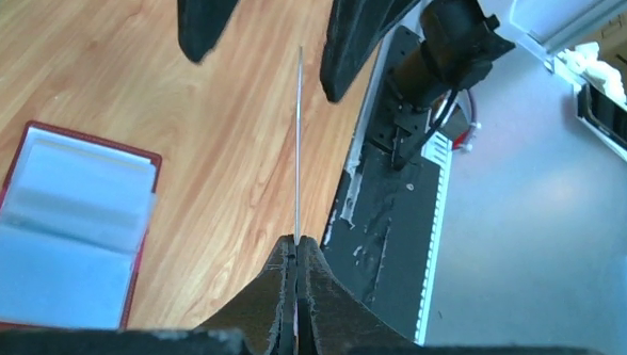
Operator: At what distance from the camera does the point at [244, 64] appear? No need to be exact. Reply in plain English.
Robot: Depth: 473 millimeters.
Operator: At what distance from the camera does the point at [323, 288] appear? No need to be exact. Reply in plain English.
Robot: Depth: 99 millimeters.
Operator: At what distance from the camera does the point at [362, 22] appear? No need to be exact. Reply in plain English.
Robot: Depth: 134 millimeters.
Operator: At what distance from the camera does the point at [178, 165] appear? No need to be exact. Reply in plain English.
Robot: Depth: 393 millimeters.
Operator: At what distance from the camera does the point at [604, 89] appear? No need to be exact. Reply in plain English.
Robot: Depth: 819 millimeters.
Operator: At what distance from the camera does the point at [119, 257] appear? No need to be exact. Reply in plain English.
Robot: Depth: 331 millimeters.
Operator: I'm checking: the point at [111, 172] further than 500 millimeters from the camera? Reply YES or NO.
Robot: NO
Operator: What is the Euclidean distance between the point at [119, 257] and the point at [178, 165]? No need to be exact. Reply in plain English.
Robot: 96 millimeters or so.
